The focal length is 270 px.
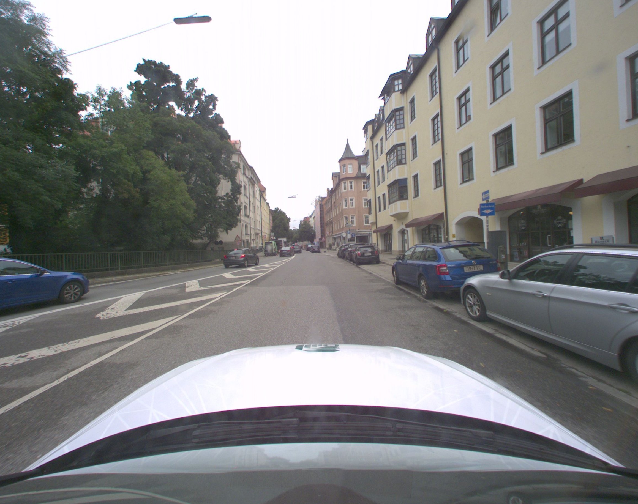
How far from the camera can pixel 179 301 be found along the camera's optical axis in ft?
25.2

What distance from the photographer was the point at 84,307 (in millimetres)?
7108

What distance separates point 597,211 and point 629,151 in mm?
1885

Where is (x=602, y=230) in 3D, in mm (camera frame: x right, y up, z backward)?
(9190, 711, -8838)

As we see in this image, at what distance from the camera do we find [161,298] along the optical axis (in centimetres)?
824

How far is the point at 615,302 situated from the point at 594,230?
882 centimetres

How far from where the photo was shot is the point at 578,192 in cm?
865

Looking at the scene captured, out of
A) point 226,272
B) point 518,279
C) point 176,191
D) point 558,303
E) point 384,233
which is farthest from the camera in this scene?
point 384,233

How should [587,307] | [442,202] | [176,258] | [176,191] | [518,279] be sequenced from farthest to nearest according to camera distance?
[176,258] > [176,191] > [442,202] > [518,279] > [587,307]

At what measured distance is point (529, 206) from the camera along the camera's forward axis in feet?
39.5

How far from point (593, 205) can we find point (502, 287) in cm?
800

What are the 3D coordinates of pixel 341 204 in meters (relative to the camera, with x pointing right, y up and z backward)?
(4.55, 9.44, -53.13)

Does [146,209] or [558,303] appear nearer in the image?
[558,303]

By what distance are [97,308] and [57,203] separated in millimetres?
8135

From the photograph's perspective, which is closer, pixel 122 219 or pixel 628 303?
pixel 628 303

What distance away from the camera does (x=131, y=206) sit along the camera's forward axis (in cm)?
2017

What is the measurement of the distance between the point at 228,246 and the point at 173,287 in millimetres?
36272

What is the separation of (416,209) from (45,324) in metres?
22.6

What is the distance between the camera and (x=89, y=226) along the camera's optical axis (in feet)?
62.4

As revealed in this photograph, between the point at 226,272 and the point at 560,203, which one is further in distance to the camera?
the point at 226,272

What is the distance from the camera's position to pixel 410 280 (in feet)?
27.7

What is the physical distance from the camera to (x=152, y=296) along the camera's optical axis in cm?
885

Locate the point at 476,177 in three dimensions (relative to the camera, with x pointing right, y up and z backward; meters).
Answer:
(8.69, 4.10, -14.76)
